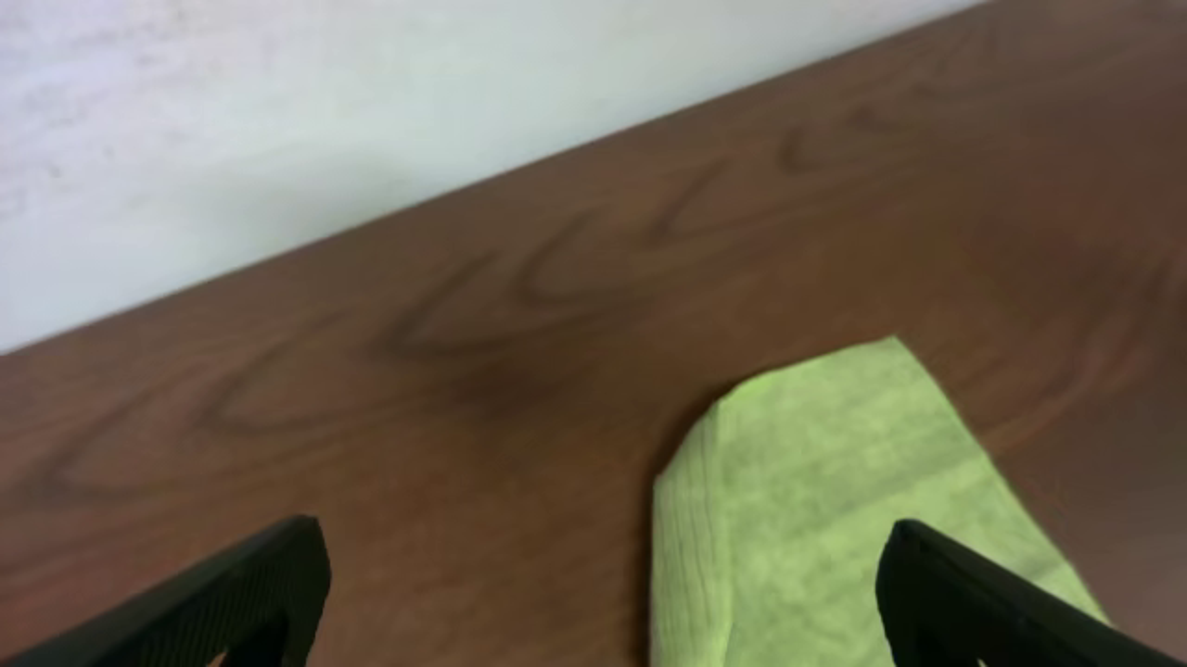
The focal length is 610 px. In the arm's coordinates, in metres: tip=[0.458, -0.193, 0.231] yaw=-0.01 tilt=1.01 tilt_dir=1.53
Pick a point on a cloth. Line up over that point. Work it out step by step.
Cloth: at (835, 451)
Where the gripper would land: (572, 652)
Offset right in the picture ≈ 0.152 m
Offset up in the picture ≈ 0.106 m
Picture right, in the arm's axes = (cos(yaw), sin(yaw)) = (cos(-0.01), sin(-0.01)) = (1.000, -0.010)
Picture up, in the arm's axes = (-sin(yaw), cos(yaw)) = (0.010, 1.000)
Move = offset right × picture right + offset up × picture up = 0.152 × (1.000, -0.010) + 0.106 × (0.010, 1.000) = (0.153, 0.104) m
Goal = tip + move = (0.458, -0.193) + (0.153, 0.104) = (0.611, -0.089) m
Distance to move = √(0.153² + 0.104²) = 0.185 m
Lined up before the move (within 0.02 m)? 0.185 ≥ 0.02, so no
